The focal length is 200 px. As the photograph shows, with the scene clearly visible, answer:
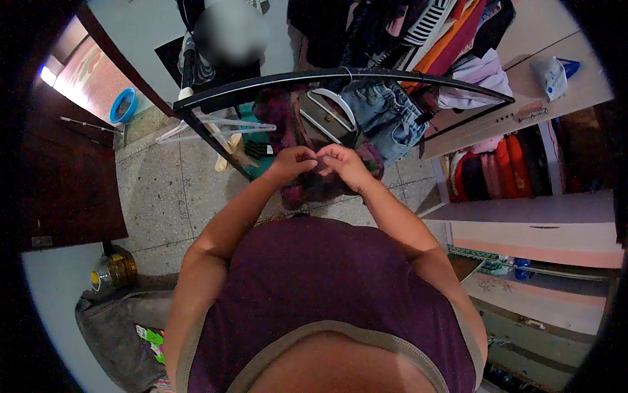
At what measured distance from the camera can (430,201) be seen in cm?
169.1

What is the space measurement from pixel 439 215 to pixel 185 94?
1.979 meters

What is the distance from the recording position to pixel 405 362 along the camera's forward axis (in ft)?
0.415

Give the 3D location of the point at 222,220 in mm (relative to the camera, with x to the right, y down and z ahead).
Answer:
(-194, 45, 352)

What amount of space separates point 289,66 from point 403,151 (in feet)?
3.144

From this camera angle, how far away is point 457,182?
4.895ft

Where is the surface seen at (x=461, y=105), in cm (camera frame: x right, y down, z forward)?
(74.6, -49.7, 81.5)

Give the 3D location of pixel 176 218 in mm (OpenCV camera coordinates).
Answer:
(-1080, 156, 1189)

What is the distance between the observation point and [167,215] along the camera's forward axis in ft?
3.803

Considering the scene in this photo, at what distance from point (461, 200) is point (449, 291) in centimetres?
164.6

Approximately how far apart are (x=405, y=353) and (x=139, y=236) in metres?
1.804

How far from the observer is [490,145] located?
1.074 metres

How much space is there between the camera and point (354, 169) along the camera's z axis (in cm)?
41.2

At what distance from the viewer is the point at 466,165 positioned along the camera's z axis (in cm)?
140.8

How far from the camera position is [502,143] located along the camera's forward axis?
1047mm

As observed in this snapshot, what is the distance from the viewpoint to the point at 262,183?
40.0 cm
